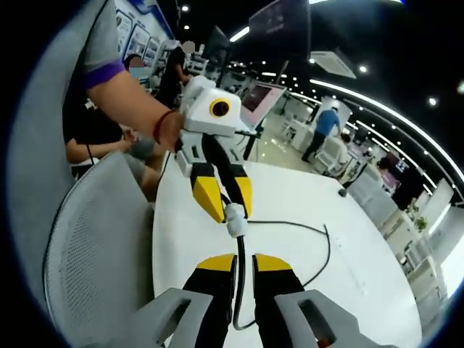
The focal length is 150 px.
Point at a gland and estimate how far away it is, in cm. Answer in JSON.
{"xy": [235, 216], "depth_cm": 14.4}
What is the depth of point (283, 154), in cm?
346.4
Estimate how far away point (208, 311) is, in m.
0.046
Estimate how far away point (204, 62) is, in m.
3.258
